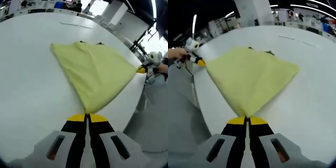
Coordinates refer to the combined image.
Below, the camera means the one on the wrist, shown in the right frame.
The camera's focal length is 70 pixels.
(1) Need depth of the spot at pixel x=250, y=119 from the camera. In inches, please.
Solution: The depth is 3.8 in.
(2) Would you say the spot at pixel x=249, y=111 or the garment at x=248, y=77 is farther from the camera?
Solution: The garment at x=248, y=77 lies farther out.
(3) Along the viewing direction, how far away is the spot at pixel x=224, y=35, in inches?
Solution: 44.8 in or so.
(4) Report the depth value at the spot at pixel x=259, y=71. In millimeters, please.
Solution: Roughly 197 mm.
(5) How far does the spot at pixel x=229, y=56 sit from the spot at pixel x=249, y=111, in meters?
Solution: Straight line: 0.281 m.
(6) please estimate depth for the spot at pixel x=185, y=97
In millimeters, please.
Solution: 227 mm, roughly.
